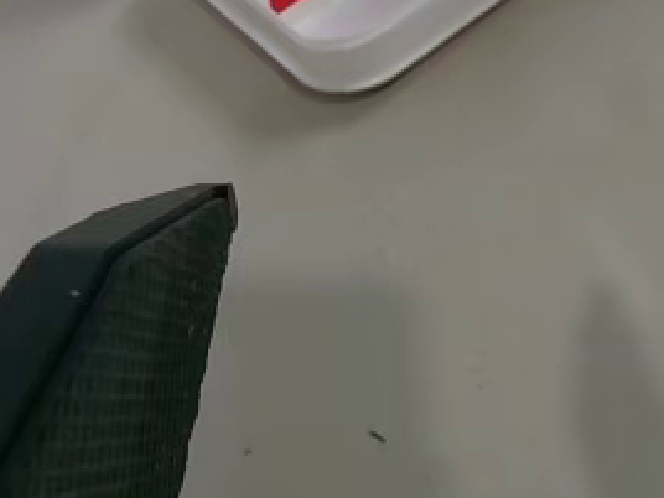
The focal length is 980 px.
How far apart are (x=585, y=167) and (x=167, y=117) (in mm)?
108

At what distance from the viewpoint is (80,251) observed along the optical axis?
0.080 m

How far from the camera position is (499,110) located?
230 millimetres

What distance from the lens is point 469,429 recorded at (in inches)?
7.43

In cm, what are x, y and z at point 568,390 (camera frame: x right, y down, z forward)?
(4.6, 2.7, 18.7)

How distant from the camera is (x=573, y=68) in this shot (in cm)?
23.1

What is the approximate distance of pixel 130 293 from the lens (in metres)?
0.080

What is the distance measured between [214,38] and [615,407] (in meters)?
0.149

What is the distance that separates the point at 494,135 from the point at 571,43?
3.3 cm

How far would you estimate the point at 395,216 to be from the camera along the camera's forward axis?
0.222m

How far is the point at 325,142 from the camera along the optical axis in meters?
0.239

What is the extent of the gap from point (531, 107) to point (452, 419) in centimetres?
8.0

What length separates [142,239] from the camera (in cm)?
8.6

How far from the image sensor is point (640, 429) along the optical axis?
0.587ft

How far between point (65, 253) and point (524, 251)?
141 millimetres

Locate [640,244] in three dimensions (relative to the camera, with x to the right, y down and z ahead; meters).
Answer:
(0.065, -0.001, 0.200)

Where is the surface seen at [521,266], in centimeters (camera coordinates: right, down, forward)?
(4.0, 0.4, 20.6)
